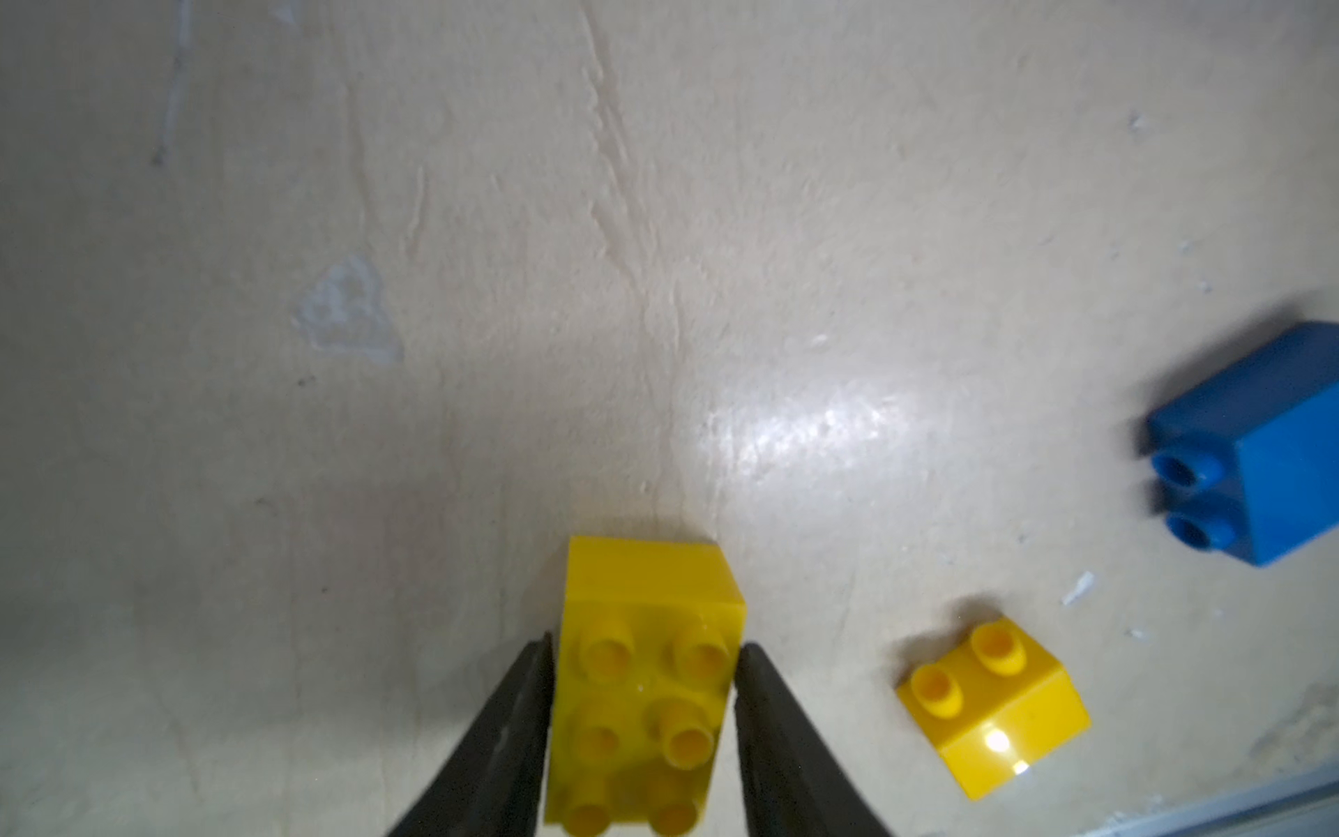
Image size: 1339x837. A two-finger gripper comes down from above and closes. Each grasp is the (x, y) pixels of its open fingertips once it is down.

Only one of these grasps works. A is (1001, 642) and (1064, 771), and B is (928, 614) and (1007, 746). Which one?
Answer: B

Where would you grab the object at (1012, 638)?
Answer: [[852, 742], [1091, 625]]

